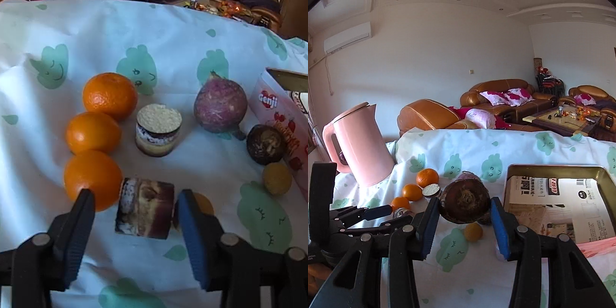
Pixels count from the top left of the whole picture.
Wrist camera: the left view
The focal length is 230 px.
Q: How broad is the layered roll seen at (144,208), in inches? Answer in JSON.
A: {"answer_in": 1.1}
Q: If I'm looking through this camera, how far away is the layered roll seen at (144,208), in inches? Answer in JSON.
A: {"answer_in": 4.5}
